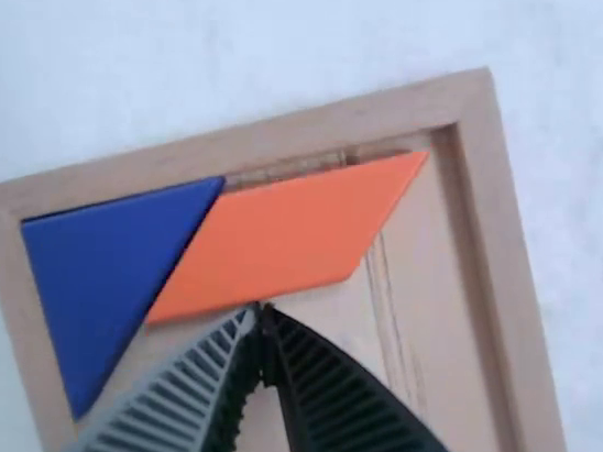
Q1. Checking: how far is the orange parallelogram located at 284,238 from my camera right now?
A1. I'd say 12.0 cm.

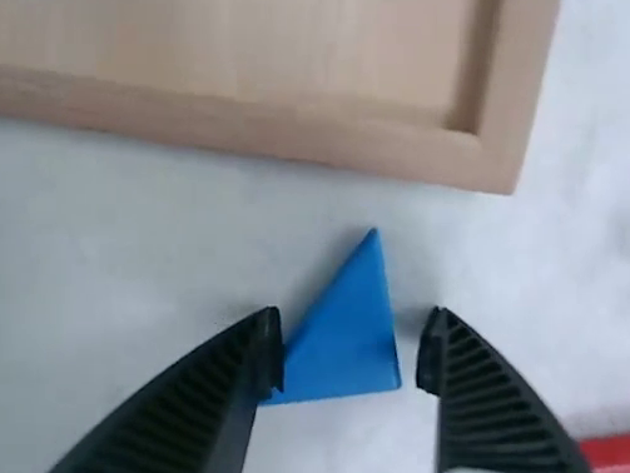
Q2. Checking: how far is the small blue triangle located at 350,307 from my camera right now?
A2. I'd say 12.3 cm.

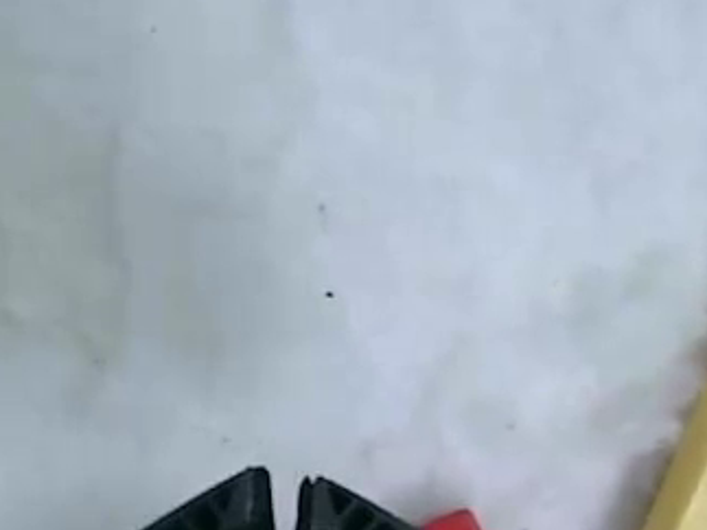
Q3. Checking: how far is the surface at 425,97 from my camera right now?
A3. I'd say 14.3 cm.

